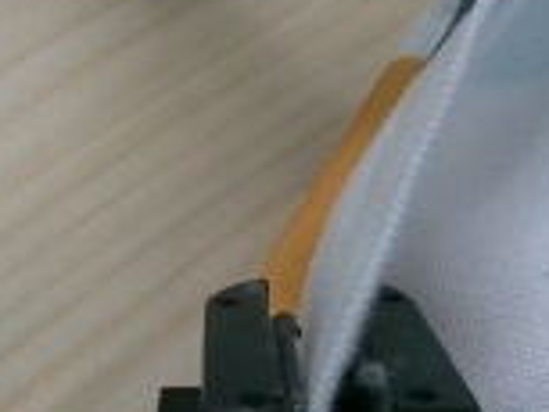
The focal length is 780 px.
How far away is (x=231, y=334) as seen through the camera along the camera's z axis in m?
0.09

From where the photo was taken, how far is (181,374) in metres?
0.13

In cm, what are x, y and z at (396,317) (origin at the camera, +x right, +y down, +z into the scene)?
(1.5, 1.4, 9.4)

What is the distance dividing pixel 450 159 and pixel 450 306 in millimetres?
25

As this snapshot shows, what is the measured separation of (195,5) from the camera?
7.13 inches

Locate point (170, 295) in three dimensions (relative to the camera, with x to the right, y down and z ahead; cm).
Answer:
(-1.9, 1.6, 13.7)

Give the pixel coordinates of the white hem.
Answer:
(414, 166)

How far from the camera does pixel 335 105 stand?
163 mm

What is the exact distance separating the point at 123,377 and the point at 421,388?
0.06 metres

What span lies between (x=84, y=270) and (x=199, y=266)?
0.02 metres

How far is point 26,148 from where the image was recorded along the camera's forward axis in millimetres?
158

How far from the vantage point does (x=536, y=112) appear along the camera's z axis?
13.3 cm

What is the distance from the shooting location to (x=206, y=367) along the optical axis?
8.4 centimetres

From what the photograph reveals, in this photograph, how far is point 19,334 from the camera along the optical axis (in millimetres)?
132

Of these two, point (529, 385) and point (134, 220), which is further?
point (134, 220)

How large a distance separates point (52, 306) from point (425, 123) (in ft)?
0.25
